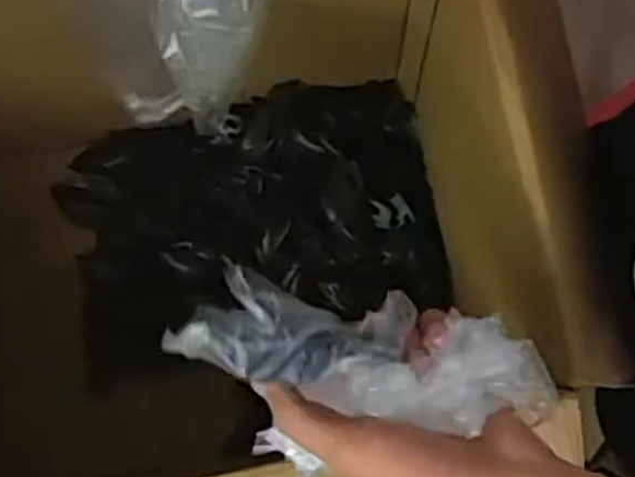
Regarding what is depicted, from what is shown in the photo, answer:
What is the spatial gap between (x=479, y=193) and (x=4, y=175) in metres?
0.480

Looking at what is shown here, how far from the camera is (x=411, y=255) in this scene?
867 millimetres

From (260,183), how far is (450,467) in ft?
1.813

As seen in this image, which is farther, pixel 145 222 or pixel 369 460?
pixel 145 222

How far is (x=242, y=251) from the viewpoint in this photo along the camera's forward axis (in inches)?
34.54

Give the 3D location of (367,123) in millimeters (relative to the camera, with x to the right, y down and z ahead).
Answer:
(54, -124, 917)

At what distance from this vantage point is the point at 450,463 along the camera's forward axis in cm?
36.9

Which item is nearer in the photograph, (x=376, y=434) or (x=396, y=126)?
(x=376, y=434)

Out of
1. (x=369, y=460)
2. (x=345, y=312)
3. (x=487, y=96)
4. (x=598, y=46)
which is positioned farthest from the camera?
(x=598, y=46)

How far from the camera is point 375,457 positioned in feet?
1.215

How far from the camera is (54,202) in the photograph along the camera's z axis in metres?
0.921

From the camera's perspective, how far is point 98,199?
3.047 ft

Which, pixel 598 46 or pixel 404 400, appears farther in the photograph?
pixel 598 46

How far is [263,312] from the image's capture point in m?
0.356

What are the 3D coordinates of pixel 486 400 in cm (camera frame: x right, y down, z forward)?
(7.9, 7.5, 39.4)

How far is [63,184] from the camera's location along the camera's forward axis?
92.1cm

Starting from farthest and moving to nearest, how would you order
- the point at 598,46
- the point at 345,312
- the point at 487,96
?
1. the point at 598,46
2. the point at 345,312
3. the point at 487,96

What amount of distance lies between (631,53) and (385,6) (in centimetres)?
108.7

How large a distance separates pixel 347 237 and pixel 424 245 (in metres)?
0.080

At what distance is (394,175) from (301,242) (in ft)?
0.391

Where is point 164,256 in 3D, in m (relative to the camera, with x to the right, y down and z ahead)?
(-0.156, 0.018, 0.888)

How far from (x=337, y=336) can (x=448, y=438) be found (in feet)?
0.221

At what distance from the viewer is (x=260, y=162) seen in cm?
89.6
